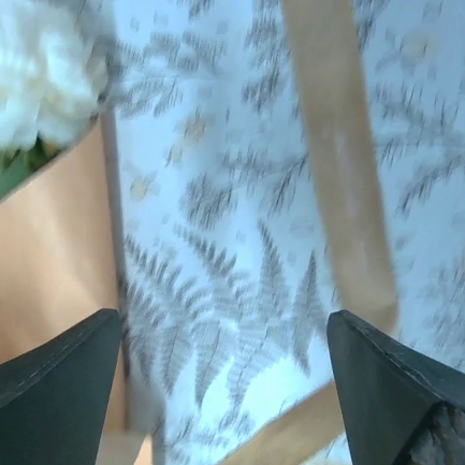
Which side of the image has the peach-orange paper @ [17, 278] in it, right or left?
Left
To move the peach-orange paper @ [17, 278] closer to the middle of the picture, which way would it have to go, left or right?
Right
